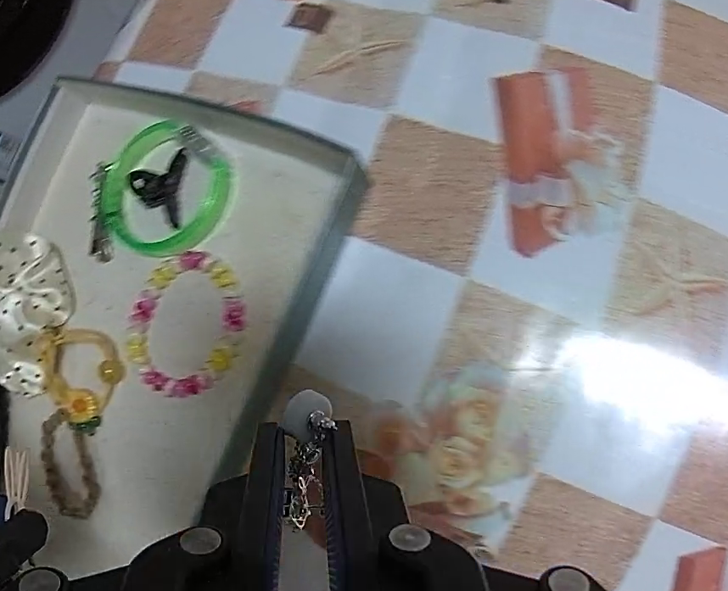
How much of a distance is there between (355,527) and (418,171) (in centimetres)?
19.3

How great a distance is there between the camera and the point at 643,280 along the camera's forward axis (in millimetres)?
213

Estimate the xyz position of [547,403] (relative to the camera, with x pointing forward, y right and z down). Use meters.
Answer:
(0.215, 0.081, 0.046)

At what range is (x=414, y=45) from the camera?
0.837ft

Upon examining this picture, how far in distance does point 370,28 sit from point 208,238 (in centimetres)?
14.6

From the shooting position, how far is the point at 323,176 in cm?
25.2

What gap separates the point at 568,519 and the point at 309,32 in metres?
0.283

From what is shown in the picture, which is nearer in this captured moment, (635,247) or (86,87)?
(635,247)

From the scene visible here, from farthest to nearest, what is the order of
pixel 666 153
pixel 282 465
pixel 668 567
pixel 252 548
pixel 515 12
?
pixel 515 12, pixel 666 153, pixel 668 567, pixel 282 465, pixel 252 548

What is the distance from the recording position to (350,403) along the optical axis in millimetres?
235

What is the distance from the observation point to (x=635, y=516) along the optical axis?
0.197 m

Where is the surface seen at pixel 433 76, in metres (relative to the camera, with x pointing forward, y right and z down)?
(0.250, 0.038, -0.112)

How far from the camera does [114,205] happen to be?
0.265 meters

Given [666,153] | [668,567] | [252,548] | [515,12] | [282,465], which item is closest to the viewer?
[252,548]

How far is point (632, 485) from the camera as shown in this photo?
20.0 cm

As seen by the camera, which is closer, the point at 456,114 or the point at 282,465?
the point at 282,465

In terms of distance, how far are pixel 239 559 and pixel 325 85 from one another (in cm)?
24.5

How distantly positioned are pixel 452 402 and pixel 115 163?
8.61 inches

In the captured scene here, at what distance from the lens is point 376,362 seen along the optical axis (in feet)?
0.772

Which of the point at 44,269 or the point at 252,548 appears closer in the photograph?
the point at 252,548

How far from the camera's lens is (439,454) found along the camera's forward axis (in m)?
0.222

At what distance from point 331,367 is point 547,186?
131 millimetres

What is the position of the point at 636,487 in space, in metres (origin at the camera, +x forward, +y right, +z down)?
(0.199, 0.124, 0.083)
